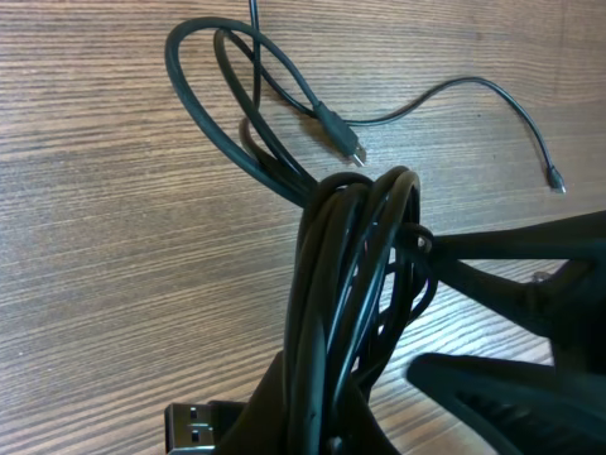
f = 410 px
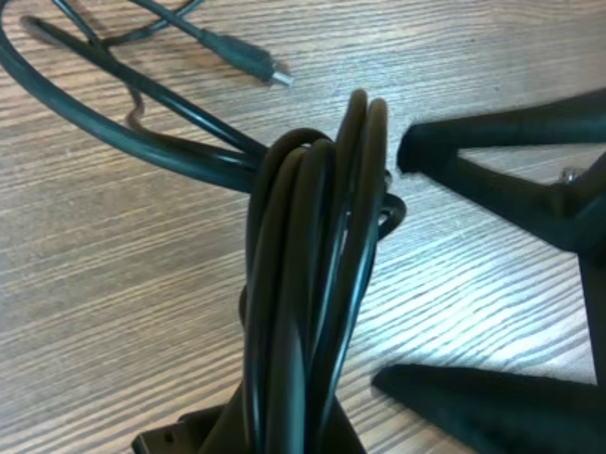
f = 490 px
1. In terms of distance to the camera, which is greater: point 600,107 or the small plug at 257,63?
the small plug at 257,63
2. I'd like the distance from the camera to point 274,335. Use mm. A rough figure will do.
approximately 68mm
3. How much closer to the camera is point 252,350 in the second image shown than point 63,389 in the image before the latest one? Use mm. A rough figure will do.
138mm
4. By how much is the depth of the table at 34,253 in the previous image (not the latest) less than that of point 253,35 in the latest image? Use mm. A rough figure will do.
35mm
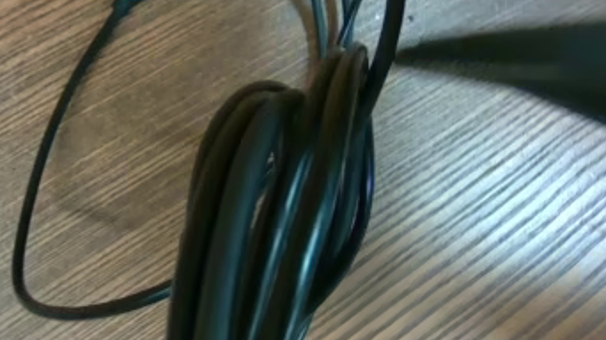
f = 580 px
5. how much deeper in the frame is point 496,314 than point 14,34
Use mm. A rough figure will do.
approximately 112mm
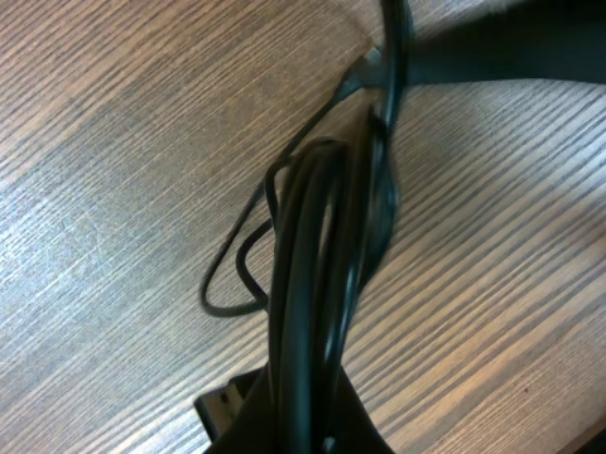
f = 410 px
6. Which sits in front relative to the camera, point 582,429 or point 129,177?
point 129,177
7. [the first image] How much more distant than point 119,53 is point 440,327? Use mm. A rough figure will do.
approximately 130mm
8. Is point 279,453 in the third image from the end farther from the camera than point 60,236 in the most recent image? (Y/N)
N
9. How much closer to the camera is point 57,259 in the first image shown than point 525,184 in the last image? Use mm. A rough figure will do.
31mm
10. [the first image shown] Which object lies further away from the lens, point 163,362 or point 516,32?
point 516,32
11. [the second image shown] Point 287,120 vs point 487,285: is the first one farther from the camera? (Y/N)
N
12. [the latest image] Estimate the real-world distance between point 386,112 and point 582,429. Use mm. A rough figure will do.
approximately 255mm
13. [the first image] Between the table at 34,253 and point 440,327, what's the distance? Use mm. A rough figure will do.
approximately 276mm
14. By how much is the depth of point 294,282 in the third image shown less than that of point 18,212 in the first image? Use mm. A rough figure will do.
114mm
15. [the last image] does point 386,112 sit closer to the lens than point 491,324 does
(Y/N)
Y
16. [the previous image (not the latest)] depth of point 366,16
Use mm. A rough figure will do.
approximately 251mm
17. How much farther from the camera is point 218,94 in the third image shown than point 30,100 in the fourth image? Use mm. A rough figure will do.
45mm
